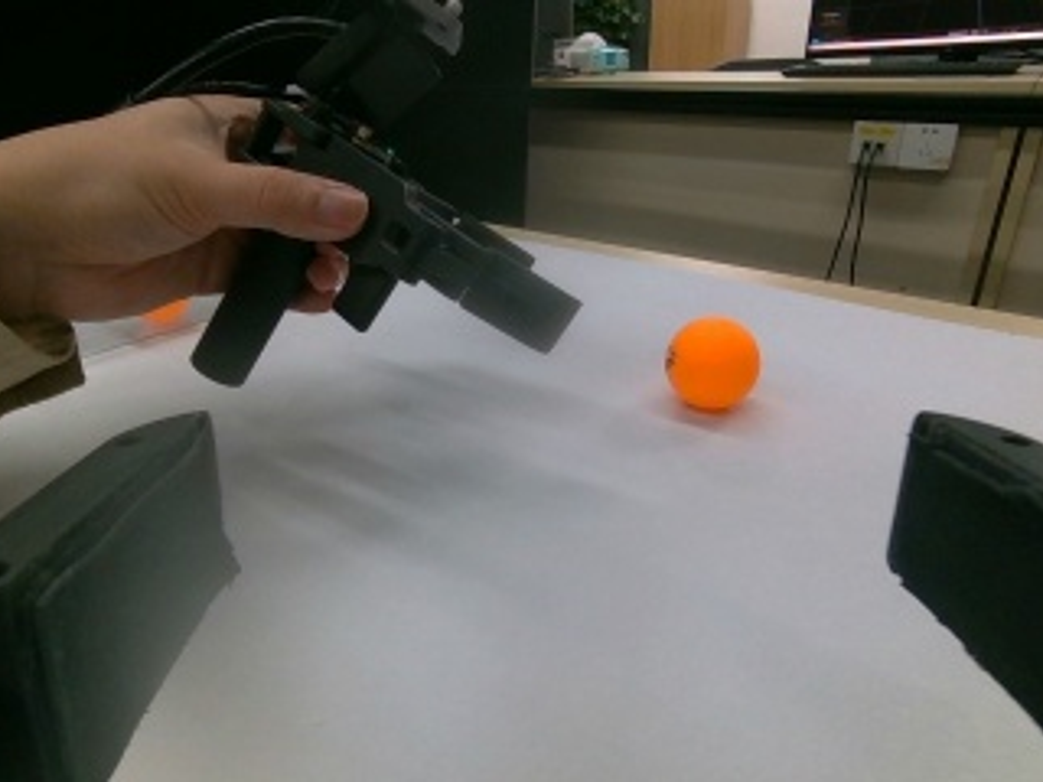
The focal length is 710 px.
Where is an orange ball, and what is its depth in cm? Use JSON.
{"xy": [715, 353], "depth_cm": 29.1}
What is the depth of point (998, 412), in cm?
29.9
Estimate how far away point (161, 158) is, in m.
0.221
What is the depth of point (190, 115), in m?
0.240
